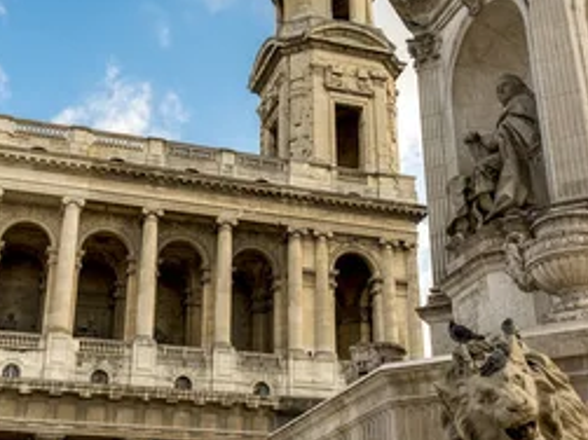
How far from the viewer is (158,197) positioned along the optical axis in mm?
29214

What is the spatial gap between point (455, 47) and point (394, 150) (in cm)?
2502

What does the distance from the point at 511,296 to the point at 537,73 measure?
6.19 ft

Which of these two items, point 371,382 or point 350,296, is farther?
point 350,296

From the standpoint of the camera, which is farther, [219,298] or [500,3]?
[219,298]

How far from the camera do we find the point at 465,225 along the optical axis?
25.4 feet

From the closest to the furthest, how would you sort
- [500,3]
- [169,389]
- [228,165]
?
[500,3] < [169,389] < [228,165]

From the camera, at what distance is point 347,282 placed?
3308 centimetres

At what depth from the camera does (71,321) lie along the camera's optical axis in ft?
88.8

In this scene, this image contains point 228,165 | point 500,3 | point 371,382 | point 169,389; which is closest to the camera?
point 371,382

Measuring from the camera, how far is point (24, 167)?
91.9ft

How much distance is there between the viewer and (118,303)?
30.1m

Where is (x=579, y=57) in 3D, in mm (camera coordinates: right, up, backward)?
(2364, 1348, -7291)

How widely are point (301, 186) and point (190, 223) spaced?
4.06 meters

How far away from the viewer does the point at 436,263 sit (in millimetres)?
8582

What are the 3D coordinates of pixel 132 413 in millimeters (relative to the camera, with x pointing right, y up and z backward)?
(-4619, -5508, -25855)

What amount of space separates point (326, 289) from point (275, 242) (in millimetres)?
2589

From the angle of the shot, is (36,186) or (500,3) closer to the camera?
(500,3)

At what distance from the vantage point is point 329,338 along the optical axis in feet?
96.2

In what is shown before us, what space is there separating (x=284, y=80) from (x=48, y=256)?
1166cm

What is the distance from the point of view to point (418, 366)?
5553mm

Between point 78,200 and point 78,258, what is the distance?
1874 mm

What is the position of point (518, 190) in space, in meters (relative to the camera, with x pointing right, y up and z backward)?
(1.88, 0.25, -7.42)
